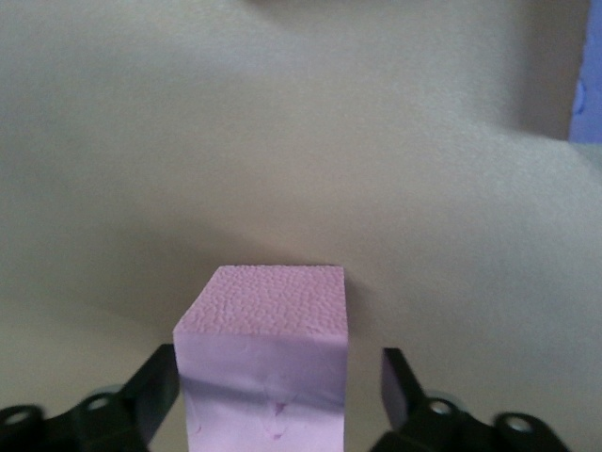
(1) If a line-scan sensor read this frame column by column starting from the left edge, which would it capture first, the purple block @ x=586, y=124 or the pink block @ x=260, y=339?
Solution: The pink block.
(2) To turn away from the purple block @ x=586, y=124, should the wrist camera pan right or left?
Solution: Left.
